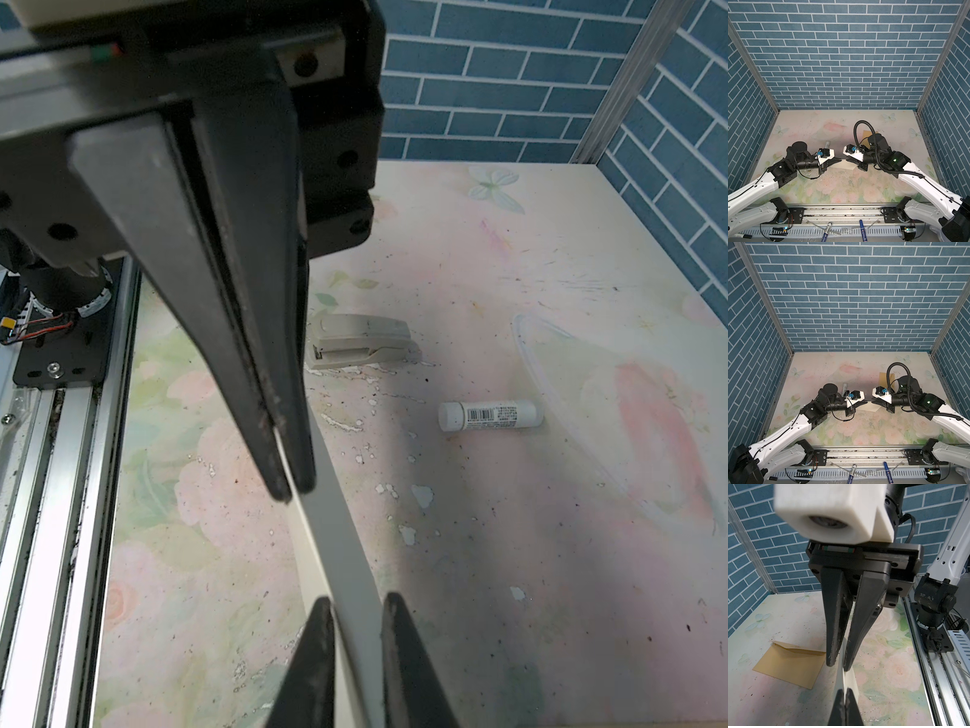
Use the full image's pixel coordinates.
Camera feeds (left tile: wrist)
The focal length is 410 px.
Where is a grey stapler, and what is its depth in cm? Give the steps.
Location: (359, 340)
Opposite edges: (358, 314), (362, 366)
Apparent span = √((362 − 358)² + (366 − 314)²) = 52 px
Physical span ≈ 5.1 cm
Depth = focal length × physical span / apparent span = 410 × 5.1 / 52 = 40.2 cm
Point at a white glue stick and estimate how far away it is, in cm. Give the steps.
Location: (490, 416)
Opposite edges: (437, 417), (542, 412)
Apparent span = √((542 − 437)² + (417 − 412)²) = 105 px
Physical span ≈ 10.3 cm
Depth = focal length × physical span / apparent span = 410 × 10.3 / 105 = 40.2 cm
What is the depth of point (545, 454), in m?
0.397
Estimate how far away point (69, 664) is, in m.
0.269
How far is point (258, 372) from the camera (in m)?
0.088
